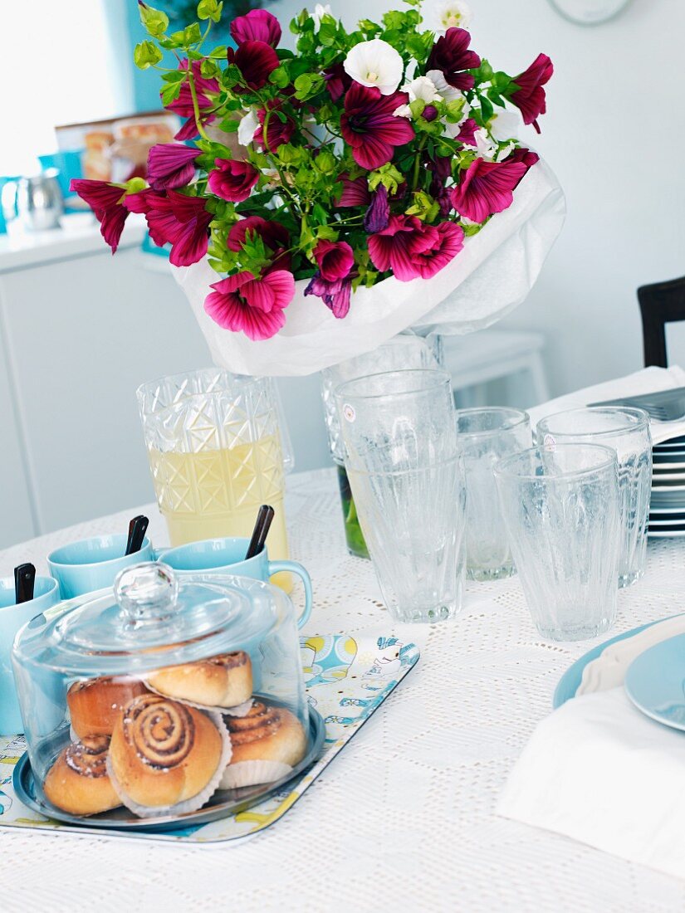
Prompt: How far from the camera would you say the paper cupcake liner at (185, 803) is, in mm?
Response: 1112

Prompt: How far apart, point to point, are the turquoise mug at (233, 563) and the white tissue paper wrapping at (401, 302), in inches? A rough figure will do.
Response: 11

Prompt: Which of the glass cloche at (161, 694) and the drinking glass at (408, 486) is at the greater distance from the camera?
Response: drinking glass

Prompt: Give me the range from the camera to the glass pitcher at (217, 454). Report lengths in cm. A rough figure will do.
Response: 150

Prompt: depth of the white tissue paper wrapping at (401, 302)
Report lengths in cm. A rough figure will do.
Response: 143

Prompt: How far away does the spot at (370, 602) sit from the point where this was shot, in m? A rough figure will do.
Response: 1.47

